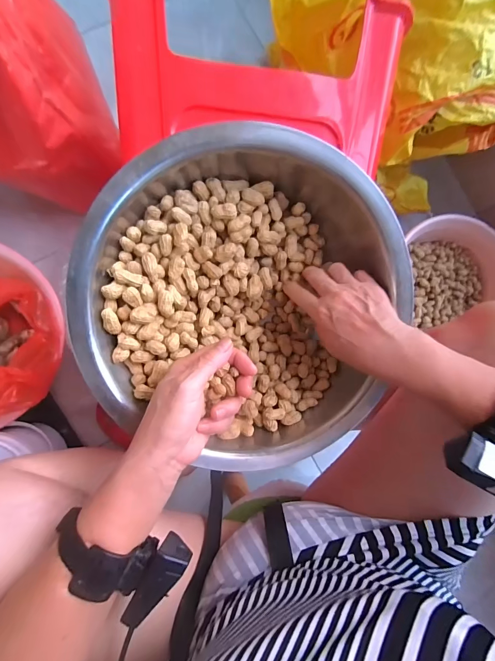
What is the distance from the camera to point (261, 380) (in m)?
0.398

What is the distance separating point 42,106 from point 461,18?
1.955 ft

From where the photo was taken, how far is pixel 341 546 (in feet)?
1.142

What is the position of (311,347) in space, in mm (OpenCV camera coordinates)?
(84, 22, 428)

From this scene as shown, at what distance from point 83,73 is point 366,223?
481mm

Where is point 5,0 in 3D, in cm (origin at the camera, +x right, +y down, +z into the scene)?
(-25.9, -35.3, 34.9)

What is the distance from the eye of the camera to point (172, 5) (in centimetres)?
73.7

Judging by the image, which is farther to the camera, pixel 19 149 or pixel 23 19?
pixel 19 149

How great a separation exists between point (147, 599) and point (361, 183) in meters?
0.422

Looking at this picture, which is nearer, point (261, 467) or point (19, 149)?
point (261, 467)

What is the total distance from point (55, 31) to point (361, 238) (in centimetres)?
47.8

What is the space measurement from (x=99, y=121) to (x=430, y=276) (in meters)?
0.721

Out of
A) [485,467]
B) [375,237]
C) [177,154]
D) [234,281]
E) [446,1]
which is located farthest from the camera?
[446,1]

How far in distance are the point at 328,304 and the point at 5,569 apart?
0.378 m

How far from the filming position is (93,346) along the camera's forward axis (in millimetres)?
317

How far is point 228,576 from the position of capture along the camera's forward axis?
0.355 m

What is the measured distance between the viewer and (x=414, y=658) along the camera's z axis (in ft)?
0.668

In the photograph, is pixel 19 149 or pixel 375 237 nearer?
pixel 375 237

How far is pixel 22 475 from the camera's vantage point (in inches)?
12.96

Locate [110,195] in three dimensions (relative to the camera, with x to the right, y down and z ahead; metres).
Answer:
(-0.124, -0.122, 0.296)

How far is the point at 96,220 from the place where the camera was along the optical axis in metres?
0.299

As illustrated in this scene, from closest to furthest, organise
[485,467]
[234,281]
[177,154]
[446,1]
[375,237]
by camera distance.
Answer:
1. [485,467]
2. [177,154]
3. [375,237]
4. [234,281]
5. [446,1]

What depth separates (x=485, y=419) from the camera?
268 millimetres
